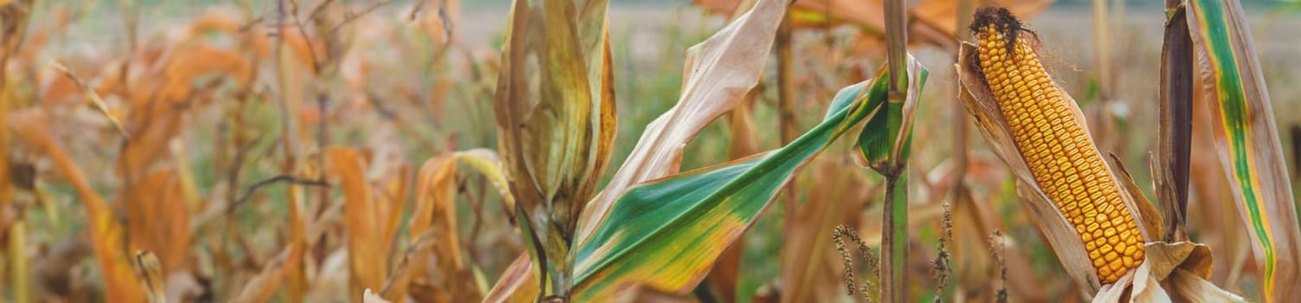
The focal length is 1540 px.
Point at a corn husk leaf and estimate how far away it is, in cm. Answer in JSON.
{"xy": [1024, 176], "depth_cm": 97.4}
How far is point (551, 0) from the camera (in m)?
0.819
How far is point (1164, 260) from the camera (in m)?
0.911
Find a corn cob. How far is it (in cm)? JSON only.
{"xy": [1058, 147], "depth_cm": 93.8}
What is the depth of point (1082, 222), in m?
0.964
